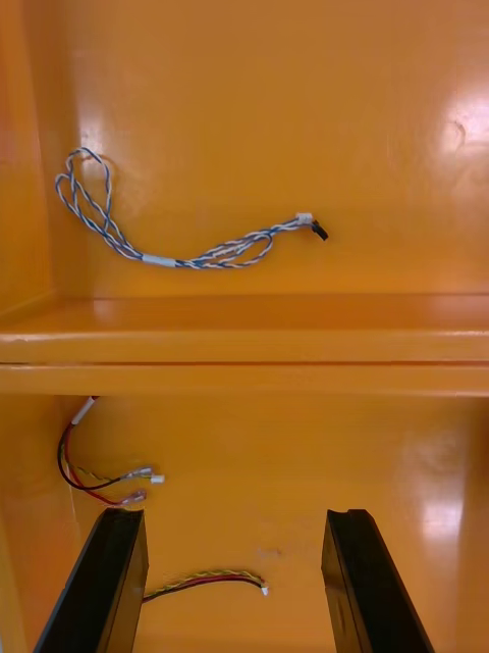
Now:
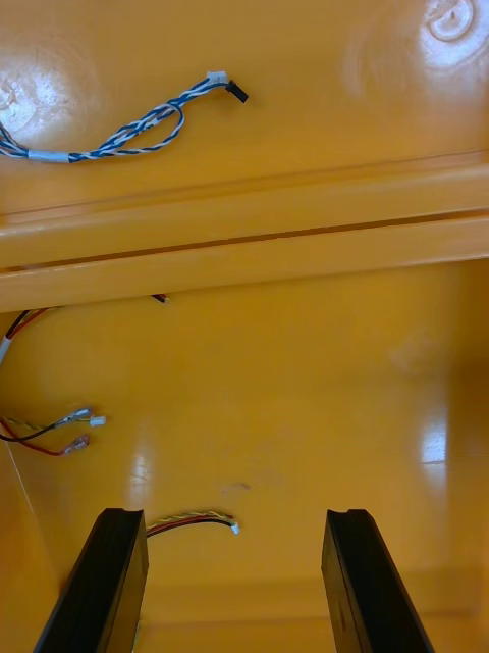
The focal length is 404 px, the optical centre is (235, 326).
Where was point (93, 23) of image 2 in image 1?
[211, 167]
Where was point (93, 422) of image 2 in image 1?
[153, 480]
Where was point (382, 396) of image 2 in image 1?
[409, 484]
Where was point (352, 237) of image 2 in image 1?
[411, 370]
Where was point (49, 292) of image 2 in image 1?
[163, 384]
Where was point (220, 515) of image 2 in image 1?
[252, 576]
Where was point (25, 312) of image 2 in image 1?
hidden
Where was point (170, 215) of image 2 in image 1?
[271, 339]
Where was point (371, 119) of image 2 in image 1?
[422, 260]
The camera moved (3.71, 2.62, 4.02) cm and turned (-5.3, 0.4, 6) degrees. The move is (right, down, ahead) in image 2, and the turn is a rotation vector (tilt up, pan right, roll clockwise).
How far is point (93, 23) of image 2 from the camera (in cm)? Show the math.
Same point in image 1: (211, 167)
Lens distortion: small
Without the rotation = (211, 167) rotated by (5.3, -0.4, -6) degrees = (188, 126)
Disparity in y = 126 - 23 = 103 px
Pixels from centre = 126 - 326 = -200 px
Depth = (focal length * move down - pixels from centre * move ahead) / disparity = (404 * 2.62 - (-200) * 4.02) / 103 = (1058.48 - (-804)) / 103 = 1862.48 / 103 = 18.1 cm
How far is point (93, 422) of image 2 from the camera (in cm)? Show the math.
Same point in image 1: (153, 480)
Lens distortion: small
Without the rotation = (153, 480) rotated by (5.3, -0.4, -6) degrees = (167, 446)
Disparity in x = 167 - 93 = 74 px
Pixels from centre = 167 - 235 = -68 px
Depth = (focal length * move right - pixels from centre * move ahead) / disparity = (404 * 3.71 - (-68) * 4.02) / 74 = (1498.84 - (-273.36)) / 74 = 1772.2 / 74 = 23.9 cm
